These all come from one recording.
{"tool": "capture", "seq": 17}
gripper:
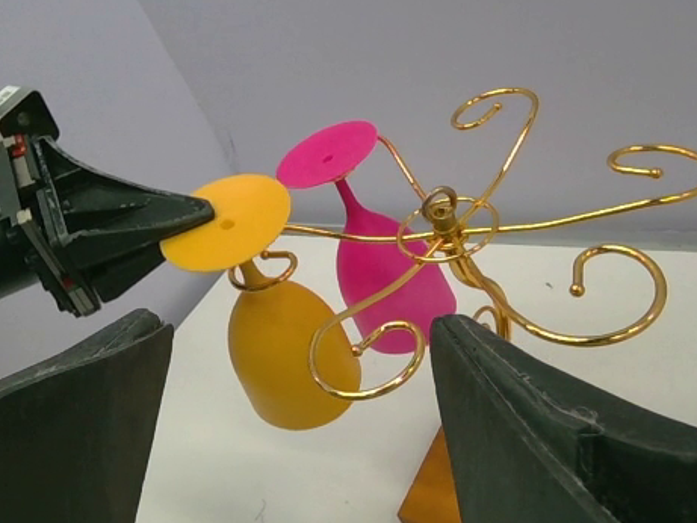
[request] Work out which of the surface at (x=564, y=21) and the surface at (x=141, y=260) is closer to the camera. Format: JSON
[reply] {"value": "surface at (x=141, y=260)"}
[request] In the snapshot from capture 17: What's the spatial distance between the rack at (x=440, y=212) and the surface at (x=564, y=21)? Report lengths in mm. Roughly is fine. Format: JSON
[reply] {"value_mm": 380}
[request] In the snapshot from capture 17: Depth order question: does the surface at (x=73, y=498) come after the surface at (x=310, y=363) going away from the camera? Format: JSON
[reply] {"value": false}
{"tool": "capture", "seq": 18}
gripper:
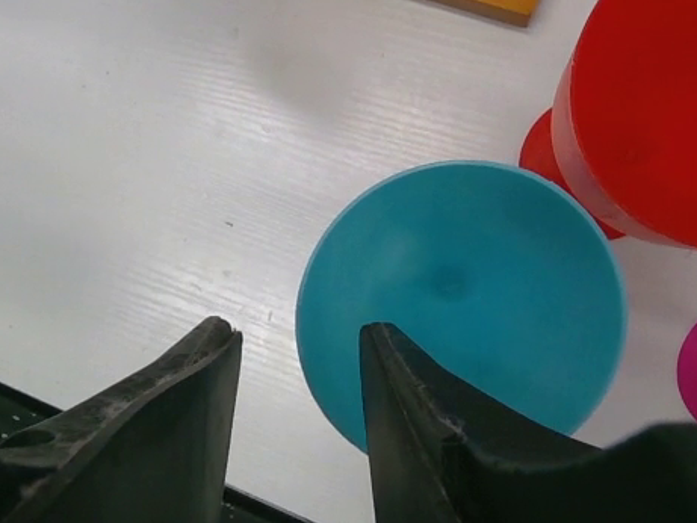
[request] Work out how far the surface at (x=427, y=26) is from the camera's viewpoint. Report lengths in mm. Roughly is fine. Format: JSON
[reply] {"value_mm": 315}
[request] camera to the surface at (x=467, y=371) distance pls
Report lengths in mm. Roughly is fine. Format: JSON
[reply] {"value_mm": 175}
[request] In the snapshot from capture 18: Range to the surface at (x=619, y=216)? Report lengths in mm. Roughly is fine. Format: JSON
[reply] {"value_mm": 155}
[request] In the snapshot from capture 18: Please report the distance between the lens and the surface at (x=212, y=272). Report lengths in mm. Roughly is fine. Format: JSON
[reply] {"value_mm": 340}
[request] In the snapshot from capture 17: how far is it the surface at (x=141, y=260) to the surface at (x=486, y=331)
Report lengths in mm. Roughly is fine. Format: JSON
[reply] {"value_mm": 241}
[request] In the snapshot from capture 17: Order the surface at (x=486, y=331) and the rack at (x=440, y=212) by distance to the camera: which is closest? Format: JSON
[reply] {"value": "surface at (x=486, y=331)"}
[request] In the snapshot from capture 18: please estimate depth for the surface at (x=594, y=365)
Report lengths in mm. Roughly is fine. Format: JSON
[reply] {"value_mm": 153}
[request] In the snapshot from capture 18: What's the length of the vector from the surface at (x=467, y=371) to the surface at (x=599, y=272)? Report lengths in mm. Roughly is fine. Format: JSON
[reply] {"value_mm": 46}
